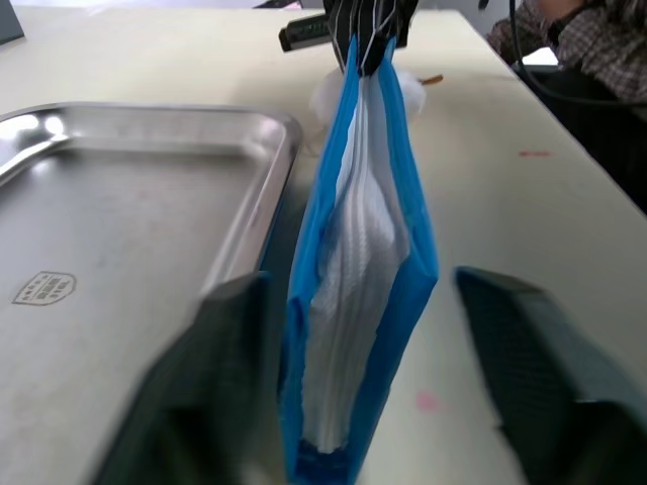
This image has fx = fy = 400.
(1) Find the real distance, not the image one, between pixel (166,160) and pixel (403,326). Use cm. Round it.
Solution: About 23 centimetres apart.
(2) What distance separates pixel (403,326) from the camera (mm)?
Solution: Somewhere near 81 millimetres.
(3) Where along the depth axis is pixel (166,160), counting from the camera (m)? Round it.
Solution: About 0.26 metres from the camera.
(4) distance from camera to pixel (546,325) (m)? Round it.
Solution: It's 0.07 metres away.
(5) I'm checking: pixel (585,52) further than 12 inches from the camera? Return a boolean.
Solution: true
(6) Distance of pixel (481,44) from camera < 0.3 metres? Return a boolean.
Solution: false
